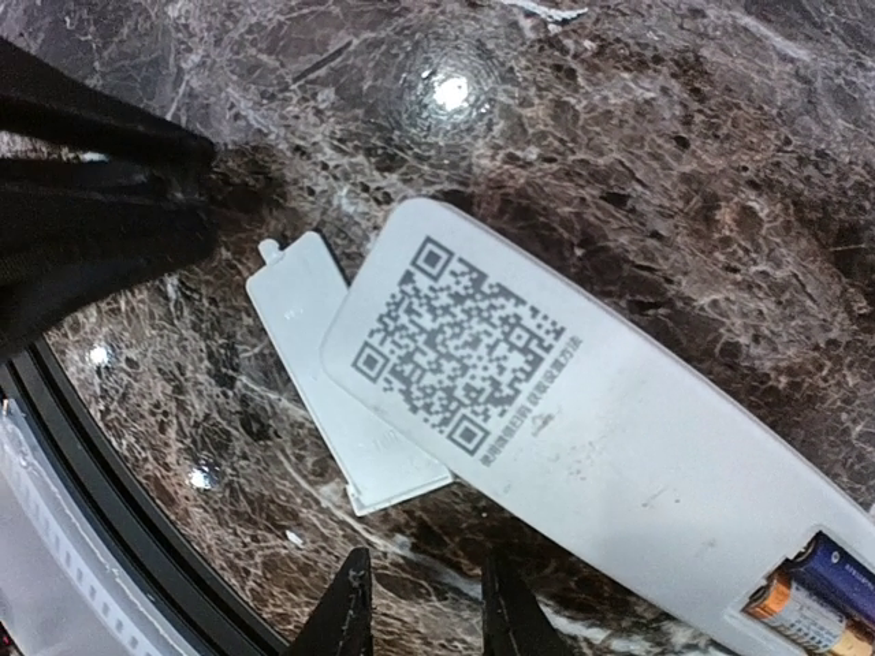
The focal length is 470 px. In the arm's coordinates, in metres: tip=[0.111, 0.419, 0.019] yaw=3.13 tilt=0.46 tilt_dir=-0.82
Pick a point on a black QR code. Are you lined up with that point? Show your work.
Black QR code: at (457, 345)
Spot straight below the gripper: (437, 548)
Gap right in the image ≈ 0.010 m
Gap up in the image ≈ 0.052 m
Image right, in the arm's axes = (cos(yaw), sin(yaw)) = (cos(3.13), sin(3.13)) = (-1.000, 0.012)
Image up, in the arm's axes = (-sin(yaw), cos(yaw)) = (-0.012, -1.000)
Move = gap right · image right + gap up · image up = 0.010 · (-1.000, 0.012) + 0.052 · (-0.012, -1.000) = (-0.011, -0.052) m
New position = tip + move = (0.111, 0.419) + (-0.011, -0.052) = (0.100, 0.367) m
Length of the move = √((-0.011)² + (-0.052)²) = 0.053 m
Lined up (within 0.02 m)? 0.053 ≥ 0.02, so no
